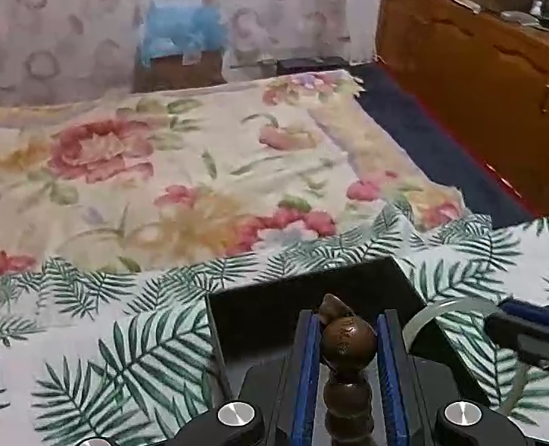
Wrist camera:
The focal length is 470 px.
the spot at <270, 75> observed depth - 6.9 ft
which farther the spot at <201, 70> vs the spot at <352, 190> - the spot at <201, 70>
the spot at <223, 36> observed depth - 6.1 ft
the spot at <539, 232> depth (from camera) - 1.3 ft
